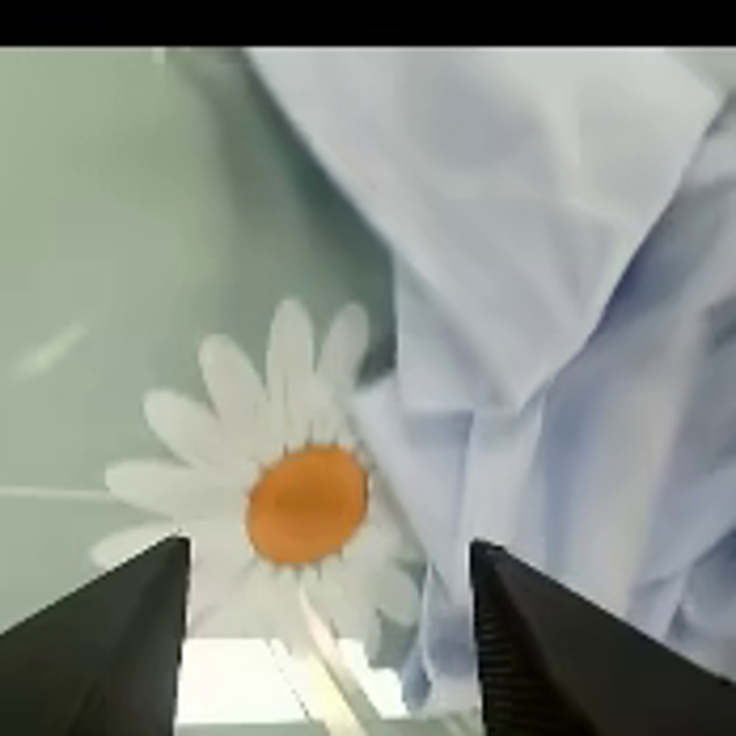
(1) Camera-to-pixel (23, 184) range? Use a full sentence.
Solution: Looking through the camera, pixel (23, 184) is about 227 millimetres away.
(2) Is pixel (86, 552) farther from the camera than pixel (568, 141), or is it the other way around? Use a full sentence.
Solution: Between pixel (86, 552) and pixel (568, 141), the one lying at greater depth is pixel (568, 141).
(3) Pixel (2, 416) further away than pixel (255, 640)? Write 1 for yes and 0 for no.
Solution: 0
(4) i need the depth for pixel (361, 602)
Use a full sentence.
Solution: Relative to the camera, pixel (361, 602) sits at a depth of 298 millimetres.
